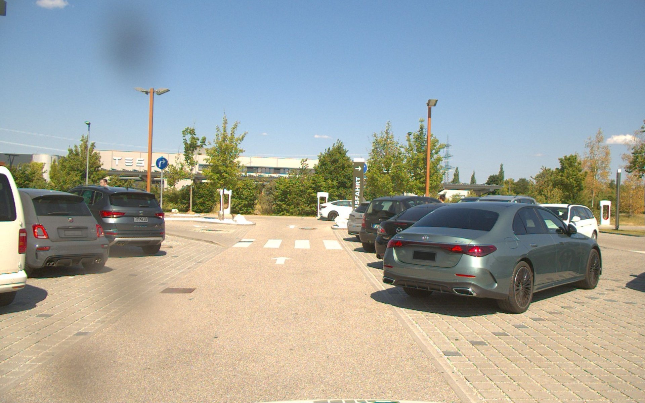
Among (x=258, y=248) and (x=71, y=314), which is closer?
(x=71, y=314)

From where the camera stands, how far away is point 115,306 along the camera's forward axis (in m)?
7.65

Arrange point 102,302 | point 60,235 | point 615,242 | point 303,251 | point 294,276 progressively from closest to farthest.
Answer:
point 102,302, point 60,235, point 294,276, point 303,251, point 615,242

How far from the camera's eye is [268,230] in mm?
23056

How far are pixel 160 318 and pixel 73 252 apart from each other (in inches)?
146

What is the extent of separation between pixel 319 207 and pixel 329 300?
31198 mm

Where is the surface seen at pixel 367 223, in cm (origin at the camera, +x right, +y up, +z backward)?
(116, -68, -1568)

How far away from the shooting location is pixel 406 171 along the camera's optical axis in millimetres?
27954

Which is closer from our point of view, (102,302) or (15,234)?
(15,234)

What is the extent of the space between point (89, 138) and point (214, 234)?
96.6 feet

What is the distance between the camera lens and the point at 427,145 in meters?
27.7

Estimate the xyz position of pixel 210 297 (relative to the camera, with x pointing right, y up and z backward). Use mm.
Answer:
(-1780, -1442, -8253)

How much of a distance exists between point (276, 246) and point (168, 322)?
10.5 meters

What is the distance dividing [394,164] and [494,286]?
20927 millimetres

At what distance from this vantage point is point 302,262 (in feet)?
42.9

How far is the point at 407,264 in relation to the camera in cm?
764

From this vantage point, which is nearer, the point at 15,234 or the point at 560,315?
the point at 15,234

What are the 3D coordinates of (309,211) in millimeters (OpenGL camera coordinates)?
(-1435, -993, -41882)

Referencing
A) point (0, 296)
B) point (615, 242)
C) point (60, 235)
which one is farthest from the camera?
point (615, 242)

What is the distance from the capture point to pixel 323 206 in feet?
122

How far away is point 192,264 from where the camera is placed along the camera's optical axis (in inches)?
499

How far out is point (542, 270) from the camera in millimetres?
7979

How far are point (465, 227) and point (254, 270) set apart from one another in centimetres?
534
